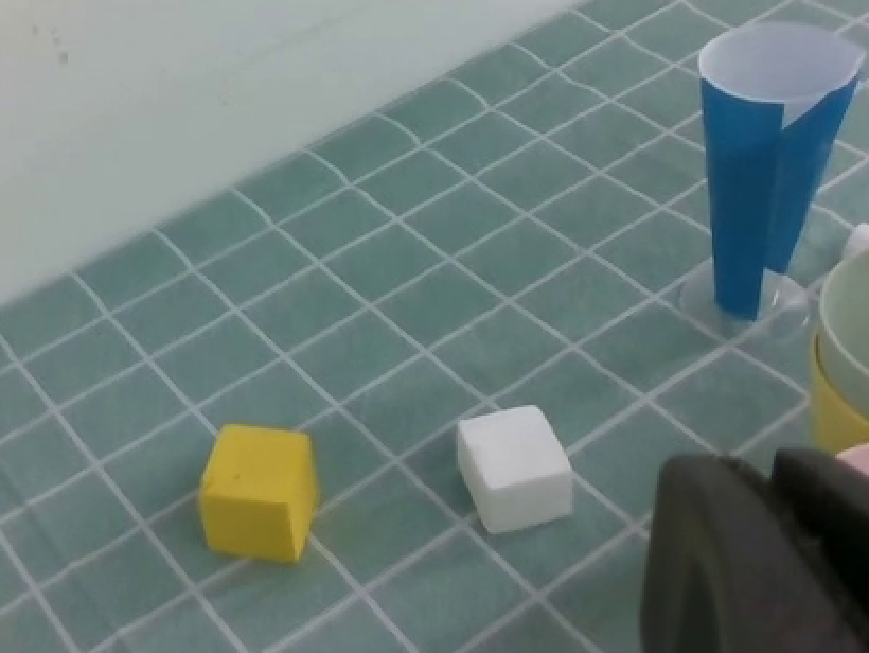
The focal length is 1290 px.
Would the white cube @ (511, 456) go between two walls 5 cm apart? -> Yep.
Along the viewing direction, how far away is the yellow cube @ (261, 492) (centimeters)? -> 48.0
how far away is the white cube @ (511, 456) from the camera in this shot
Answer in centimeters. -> 48.2
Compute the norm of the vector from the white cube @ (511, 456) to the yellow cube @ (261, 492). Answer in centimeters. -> 9.4
